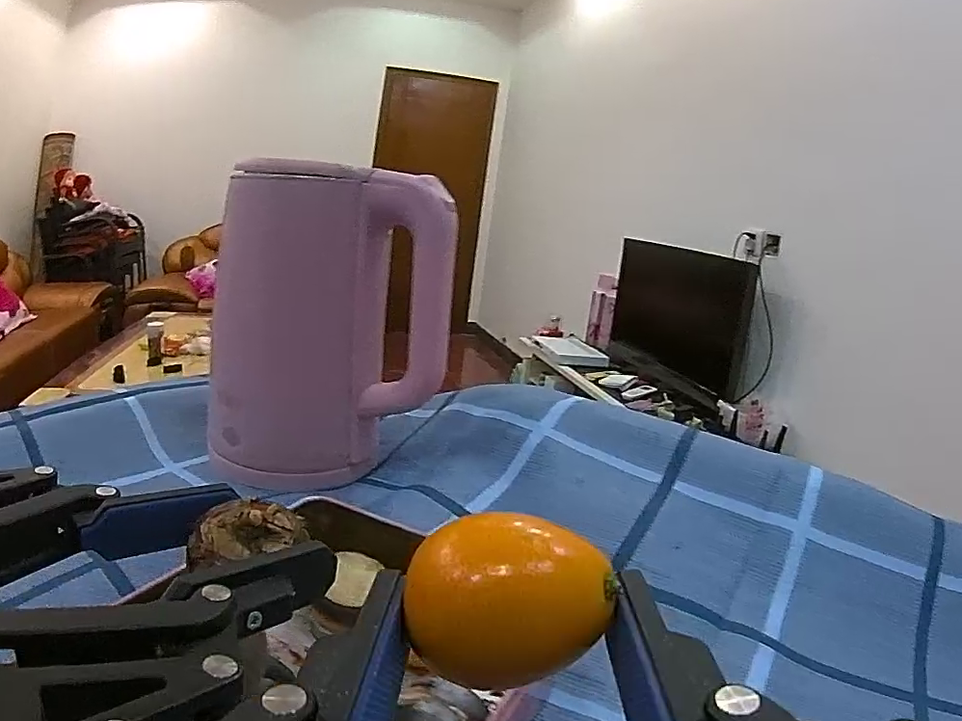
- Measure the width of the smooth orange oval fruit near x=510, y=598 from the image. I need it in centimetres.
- 3.8 centimetres
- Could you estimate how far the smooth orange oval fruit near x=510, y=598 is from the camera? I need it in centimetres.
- 9.9 centimetres
